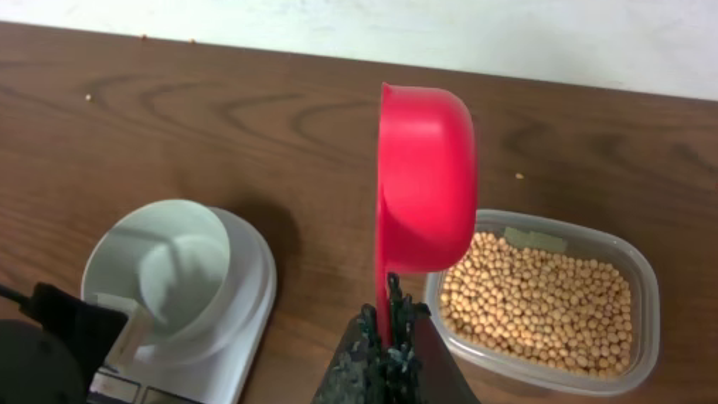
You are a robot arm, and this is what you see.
### From the camera's point of view, is point (594, 108) more than 30 centimeters away?
a) Yes
b) No
a

### From the camera's point of view, is point (385, 367) more than 5 centimeters away?
a) No
b) Yes
b

### From the camera's point of view, is point (714, 245) more than 59 centimeters away?
a) No
b) Yes
a

### From the camera's point of view, is point (224, 9) more than 80 centimeters away?
a) No
b) Yes
a

### From the camera's point of view, is point (21, 366) more than 40 centimeters away?
a) Yes
b) No
b

### From the camera's point of view, is point (705, 399) more than 50 centimeters away?
a) No
b) Yes
a

### Guess how far point (238, 133) is from the lens.
a) 14.7 centimeters
b) 27.9 centimeters
c) 52.9 centimeters
c

### distance from point (224, 9) to point (594, 108)?
a) 43.9 centimeters
b) 21.6 centimeters
a

